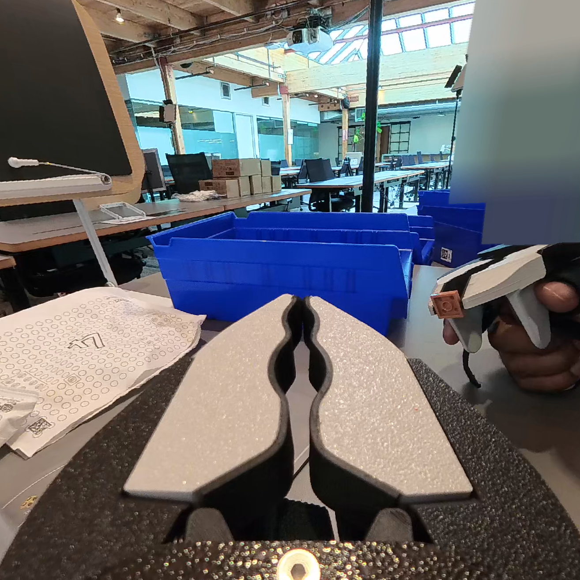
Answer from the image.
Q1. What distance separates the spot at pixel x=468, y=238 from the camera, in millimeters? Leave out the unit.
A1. 794

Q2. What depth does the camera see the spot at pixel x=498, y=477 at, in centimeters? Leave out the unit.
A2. 6.0

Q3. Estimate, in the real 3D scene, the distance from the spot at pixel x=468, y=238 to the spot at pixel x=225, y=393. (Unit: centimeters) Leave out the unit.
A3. 83.4

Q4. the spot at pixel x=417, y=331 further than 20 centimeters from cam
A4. yes

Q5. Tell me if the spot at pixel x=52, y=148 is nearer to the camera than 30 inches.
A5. yes

